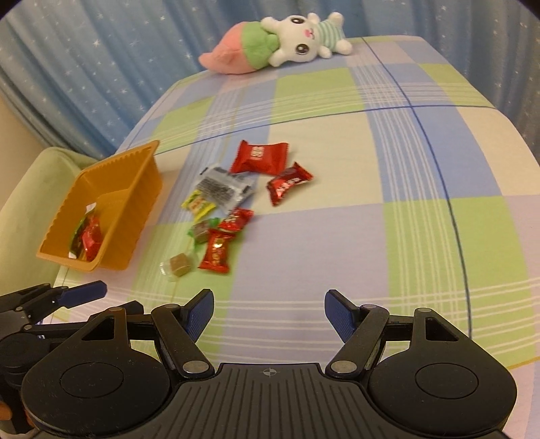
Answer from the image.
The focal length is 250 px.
(1) Find the distance between pixel [403, 176] and the camera. Report lengths in mm. A rough figure will do. Write numbers in words.
Solution: two hundred forty-two millimetres
(2) Which is more close to camera, pixel [338, 68] or pixel [253, 283]?
Solution: pixel [253, 283]
(3) For this image, determine the depth of pixel [272, 106]. Report lengths in mm. A rough figure will do. Write numbers in words.
Solution: three hundred ninety-six millimetres
